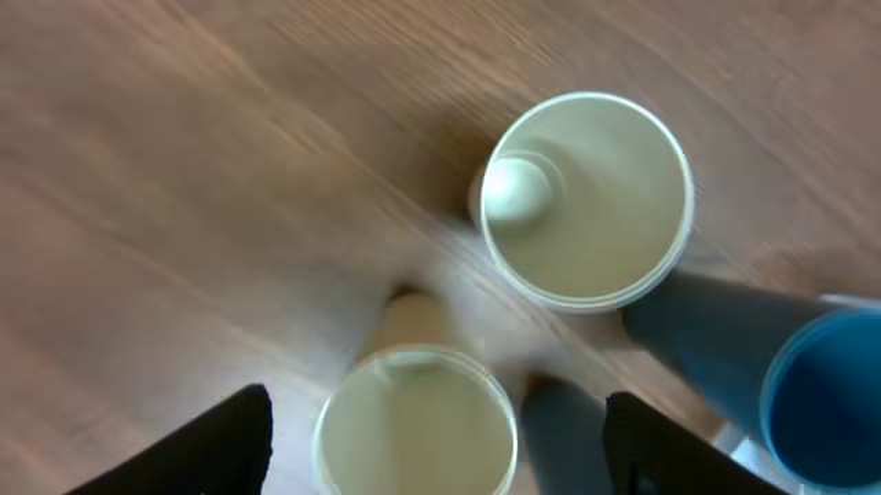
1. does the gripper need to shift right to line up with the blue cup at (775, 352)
Yes.
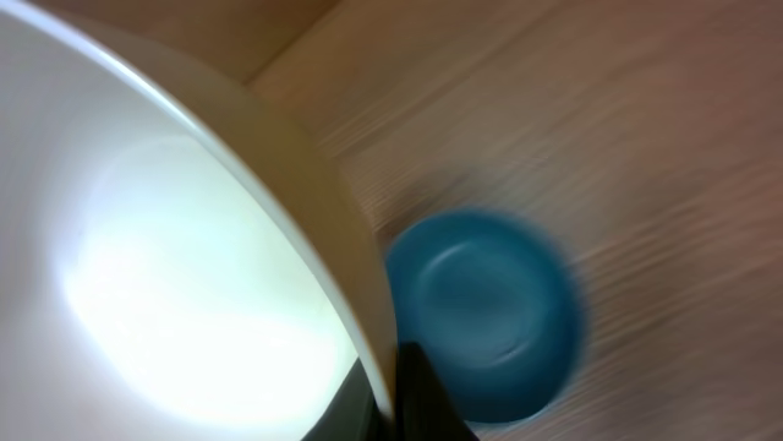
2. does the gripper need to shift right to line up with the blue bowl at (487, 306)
Yes.
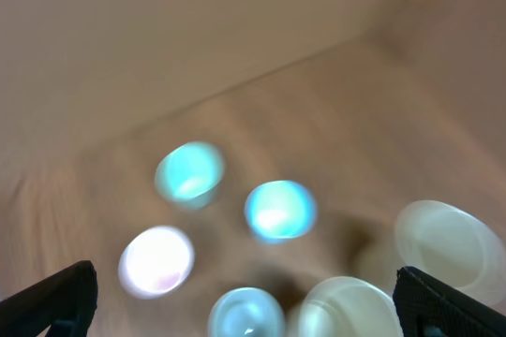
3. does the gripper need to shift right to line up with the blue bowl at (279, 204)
Yes.
